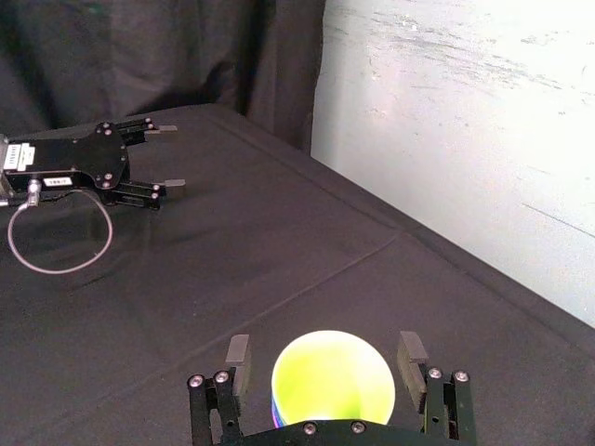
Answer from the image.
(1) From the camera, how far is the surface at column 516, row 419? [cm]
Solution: 28.0 cm
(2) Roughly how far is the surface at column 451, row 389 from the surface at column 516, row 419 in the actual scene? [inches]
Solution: 7.4 in
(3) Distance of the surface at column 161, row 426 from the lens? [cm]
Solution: 26.8 cm
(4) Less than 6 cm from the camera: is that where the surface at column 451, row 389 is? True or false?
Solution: False
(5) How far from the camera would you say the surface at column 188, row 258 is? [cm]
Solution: 41.4 cm
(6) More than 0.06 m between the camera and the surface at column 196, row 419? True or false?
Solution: True
